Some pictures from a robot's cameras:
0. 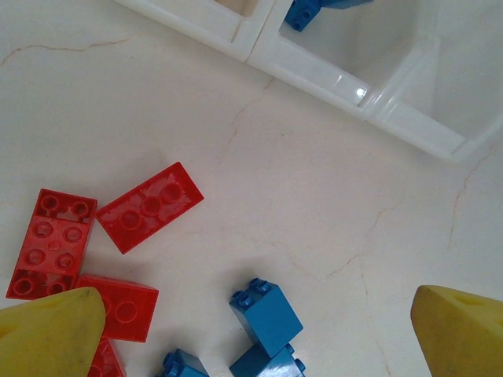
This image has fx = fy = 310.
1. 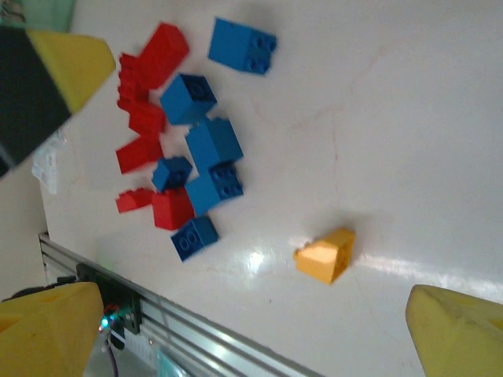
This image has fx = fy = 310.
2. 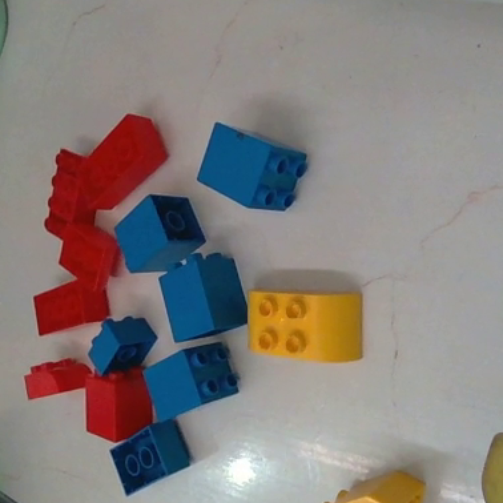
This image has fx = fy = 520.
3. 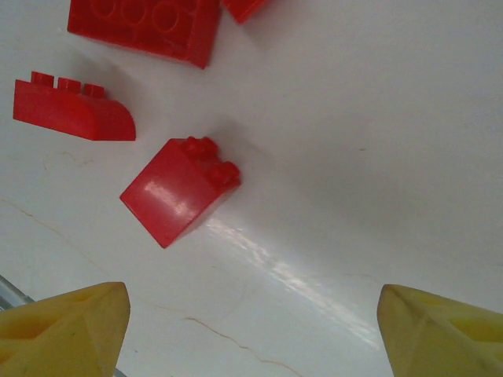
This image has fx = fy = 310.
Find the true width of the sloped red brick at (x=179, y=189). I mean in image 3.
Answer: Something like 31 mm.
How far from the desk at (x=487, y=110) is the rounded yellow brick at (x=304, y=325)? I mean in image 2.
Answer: 118 mm
